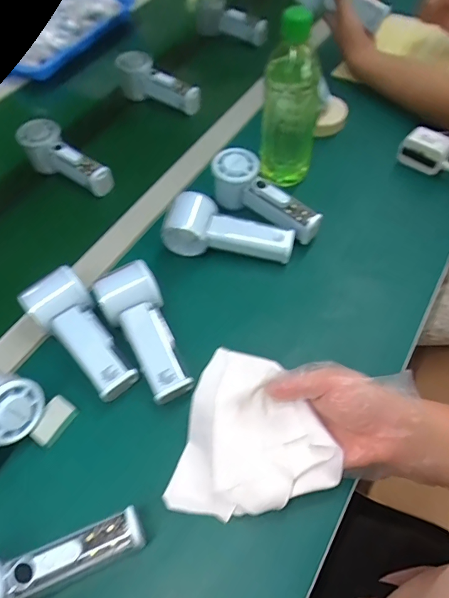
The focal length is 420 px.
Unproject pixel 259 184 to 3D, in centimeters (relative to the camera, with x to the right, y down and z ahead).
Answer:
(4.4, -14.5, 53.0)

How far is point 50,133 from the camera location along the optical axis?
598 millimetres

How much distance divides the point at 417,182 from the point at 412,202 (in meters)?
0.08

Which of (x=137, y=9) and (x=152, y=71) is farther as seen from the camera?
(x=137, y=9)

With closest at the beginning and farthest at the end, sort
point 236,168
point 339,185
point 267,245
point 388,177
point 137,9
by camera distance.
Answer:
point 236,168 < point 267,245 < point 388,177 < point 339,185 < point 137,9

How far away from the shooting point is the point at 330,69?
73.5 centimetres

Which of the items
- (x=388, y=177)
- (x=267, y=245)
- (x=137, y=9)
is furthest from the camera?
(x=137, y=9)

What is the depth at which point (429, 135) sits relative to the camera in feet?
1.89

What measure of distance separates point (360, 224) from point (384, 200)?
103 millimetres

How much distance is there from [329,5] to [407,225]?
1.269 feet

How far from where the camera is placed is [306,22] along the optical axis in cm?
42.3

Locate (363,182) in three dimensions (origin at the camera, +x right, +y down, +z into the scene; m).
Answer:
(0.235, -0.197, 0.711)

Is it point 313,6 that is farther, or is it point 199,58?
point 199,58

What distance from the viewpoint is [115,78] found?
2.372 ft

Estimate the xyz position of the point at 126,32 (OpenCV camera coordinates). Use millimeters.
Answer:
(-201, -546, 858)

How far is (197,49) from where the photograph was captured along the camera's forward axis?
877 millimetres

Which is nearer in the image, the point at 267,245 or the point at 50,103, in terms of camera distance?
the point at 267,245

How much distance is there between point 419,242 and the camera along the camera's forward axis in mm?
816

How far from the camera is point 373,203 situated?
0.75m

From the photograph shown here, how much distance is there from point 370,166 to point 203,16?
46.1cm

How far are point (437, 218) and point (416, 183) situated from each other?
0.12 m

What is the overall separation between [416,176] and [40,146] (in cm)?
54.6

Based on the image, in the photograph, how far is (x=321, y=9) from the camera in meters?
0.68
